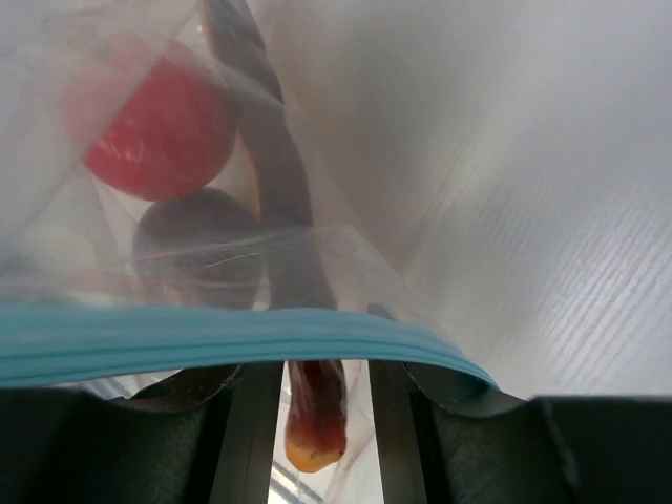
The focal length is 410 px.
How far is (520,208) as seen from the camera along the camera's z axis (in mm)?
216

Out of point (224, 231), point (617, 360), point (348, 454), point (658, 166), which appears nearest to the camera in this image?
point (658, 166)

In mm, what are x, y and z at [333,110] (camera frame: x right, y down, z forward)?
(-2, -87, 247)

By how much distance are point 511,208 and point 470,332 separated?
2.93 inches

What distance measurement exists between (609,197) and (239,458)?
20.6 centimetres

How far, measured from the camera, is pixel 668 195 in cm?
18.9

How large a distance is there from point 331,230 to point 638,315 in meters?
0.171

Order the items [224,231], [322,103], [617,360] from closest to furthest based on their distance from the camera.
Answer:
1. [617,360]
2. [322,103]
3. [224,231]

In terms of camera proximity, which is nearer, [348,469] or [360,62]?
[360,62]

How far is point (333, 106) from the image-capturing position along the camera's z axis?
0.247 meters

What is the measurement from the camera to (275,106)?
0.260 m

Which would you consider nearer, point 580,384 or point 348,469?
point 580,384

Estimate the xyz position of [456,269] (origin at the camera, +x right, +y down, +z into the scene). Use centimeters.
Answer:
(6.9, 0.8, 23.6)

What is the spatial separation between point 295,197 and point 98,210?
149 mm

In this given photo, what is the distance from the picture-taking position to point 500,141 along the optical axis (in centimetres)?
21.3

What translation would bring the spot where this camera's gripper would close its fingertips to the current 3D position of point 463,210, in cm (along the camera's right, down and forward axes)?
(7.4, -4.5, 7.9)

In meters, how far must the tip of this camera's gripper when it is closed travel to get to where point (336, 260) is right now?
0.111

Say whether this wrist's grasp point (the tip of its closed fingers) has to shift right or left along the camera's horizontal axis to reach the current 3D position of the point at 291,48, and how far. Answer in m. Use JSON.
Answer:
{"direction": "left", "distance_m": 0.024}

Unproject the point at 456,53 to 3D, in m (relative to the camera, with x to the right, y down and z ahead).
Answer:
(0.063, -0.106, 0.214)

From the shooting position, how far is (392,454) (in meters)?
0.091

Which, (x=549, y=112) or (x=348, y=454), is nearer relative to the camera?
(x=549, y=112)

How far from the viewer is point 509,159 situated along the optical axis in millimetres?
213

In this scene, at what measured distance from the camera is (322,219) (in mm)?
262

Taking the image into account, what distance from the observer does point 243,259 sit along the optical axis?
26.7 centimetres

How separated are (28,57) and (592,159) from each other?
0.377 metres

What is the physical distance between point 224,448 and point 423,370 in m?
0.044

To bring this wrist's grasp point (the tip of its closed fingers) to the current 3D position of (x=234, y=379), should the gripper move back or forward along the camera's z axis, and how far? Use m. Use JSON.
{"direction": "back", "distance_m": 0.068}
